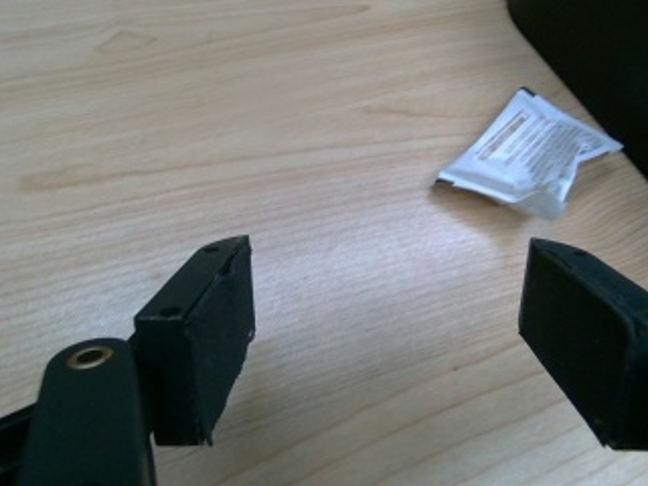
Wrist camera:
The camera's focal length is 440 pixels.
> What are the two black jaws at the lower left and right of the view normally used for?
They are normally used for gripping and holding objects.
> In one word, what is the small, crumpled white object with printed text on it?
Packet
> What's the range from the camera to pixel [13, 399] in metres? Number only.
0.11
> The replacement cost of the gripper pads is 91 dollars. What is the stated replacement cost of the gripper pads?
The stated replacement cost of the gripper pads is 91 dollars.
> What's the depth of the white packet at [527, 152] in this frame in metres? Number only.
0.15
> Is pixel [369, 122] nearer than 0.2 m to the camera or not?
yes
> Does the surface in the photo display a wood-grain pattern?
Yes, the surface displays a wood-grain pattern.
